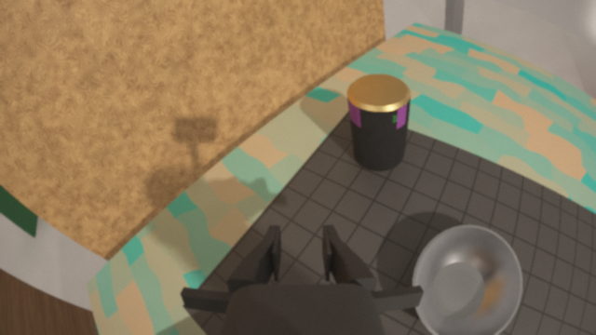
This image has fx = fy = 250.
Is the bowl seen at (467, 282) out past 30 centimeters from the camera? no
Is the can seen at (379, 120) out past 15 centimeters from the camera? yes
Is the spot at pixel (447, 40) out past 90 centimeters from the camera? no
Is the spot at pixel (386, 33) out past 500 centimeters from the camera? no
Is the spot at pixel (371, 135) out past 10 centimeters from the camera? yes
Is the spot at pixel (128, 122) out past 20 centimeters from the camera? yes
